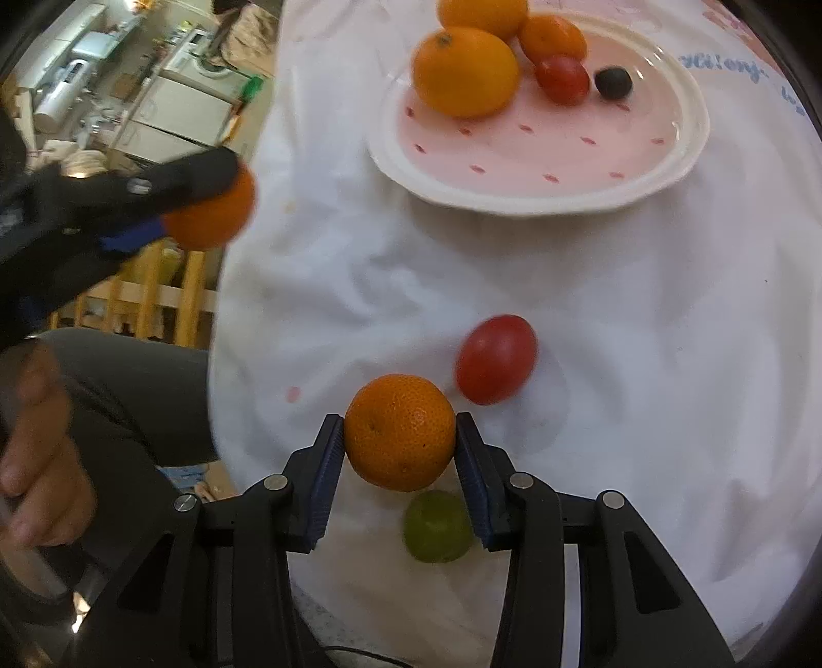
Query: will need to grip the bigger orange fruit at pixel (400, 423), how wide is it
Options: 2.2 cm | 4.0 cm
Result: 4.0 cm
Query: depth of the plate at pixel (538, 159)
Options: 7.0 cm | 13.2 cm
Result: 13.2 cm
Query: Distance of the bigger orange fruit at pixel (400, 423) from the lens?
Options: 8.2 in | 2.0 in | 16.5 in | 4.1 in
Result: 4.1 in
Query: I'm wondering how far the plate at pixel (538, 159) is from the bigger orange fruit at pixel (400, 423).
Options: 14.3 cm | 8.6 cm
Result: 14.3 cm
